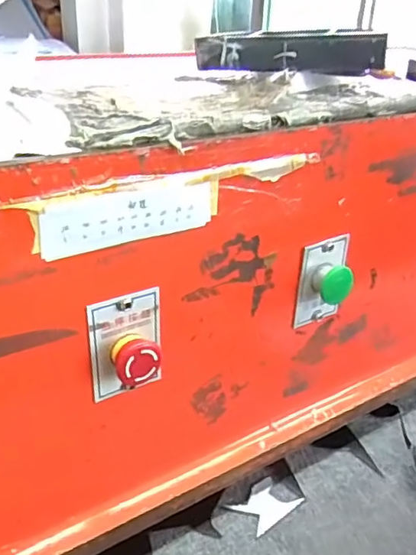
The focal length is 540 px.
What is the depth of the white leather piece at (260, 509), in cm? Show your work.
Endpoints: (255, 536), (304, 497)
Actual span ≈ 6.7 cm
Span in the image = √((304 − 255)² + (536 − 497)²) = 63 px
Depth = focal length × actual span ÷ span in the image = 540 × 6.7 ÷ 63 = 57.4 cm
